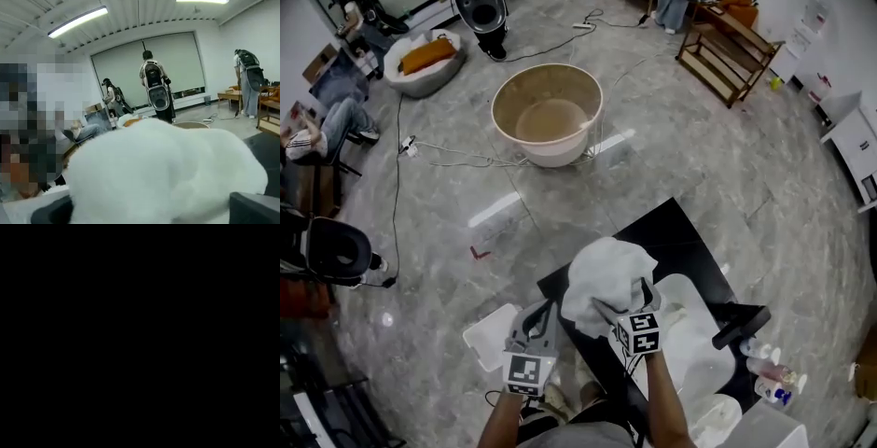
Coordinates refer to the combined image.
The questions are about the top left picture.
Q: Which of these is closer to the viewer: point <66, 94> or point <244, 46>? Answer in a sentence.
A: Point <244, 46> is closer.
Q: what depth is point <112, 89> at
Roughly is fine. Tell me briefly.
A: Depth: 3.2 m.
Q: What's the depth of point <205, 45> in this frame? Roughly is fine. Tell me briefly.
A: 3.3 m, roughly.
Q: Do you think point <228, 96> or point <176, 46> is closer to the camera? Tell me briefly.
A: Closer: point <228, 96>
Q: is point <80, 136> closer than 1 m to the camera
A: no
